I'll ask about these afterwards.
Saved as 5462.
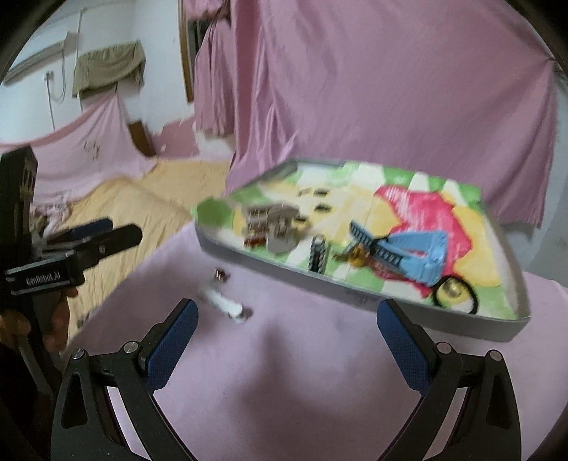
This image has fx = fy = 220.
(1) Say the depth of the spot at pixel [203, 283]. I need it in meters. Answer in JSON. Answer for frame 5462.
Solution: {"estimate_m": 0.20}
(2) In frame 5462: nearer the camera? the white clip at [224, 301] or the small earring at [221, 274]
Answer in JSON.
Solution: {"estimate": "white clip"}
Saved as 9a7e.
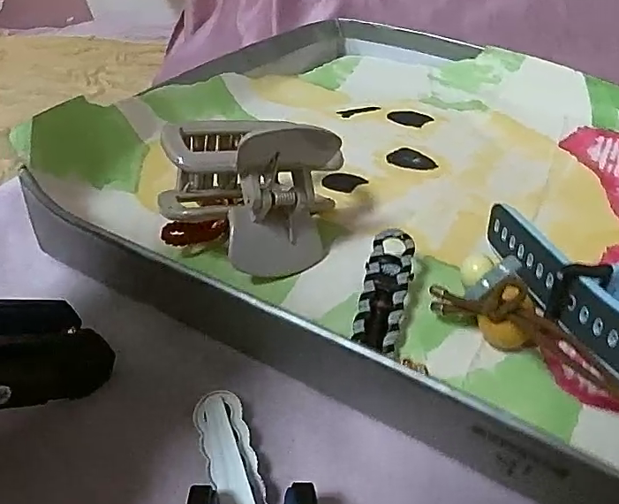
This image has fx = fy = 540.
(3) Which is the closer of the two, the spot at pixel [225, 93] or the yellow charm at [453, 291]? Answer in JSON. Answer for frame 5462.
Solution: {"estimate": "yellow charm at [453, 291]"}
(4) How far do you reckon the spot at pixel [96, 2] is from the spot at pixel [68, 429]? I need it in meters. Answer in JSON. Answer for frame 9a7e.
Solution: {"estimate_m": 1.78}
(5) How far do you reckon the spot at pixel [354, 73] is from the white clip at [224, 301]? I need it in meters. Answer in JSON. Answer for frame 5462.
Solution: {"estimate_m": 0.93}
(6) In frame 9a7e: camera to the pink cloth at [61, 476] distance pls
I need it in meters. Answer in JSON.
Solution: {"estimate_m": 0.12}
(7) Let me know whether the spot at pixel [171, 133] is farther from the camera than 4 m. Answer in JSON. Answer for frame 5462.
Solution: {"estimate": false}
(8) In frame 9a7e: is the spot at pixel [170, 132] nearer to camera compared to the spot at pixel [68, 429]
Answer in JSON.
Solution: {"estimate": false}
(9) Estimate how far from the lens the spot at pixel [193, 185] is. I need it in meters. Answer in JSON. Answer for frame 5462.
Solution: {"estimate_m": 1.26}
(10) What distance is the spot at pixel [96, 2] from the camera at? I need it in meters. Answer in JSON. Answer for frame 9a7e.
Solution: {"estimate_m": 1.55}
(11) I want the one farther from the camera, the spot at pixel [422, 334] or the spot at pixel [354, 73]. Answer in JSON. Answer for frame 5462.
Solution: {"estimate": "spot at pixel [354, 73]"}
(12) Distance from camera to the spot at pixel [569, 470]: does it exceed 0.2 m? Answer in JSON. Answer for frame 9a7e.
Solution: {"estimate": false}
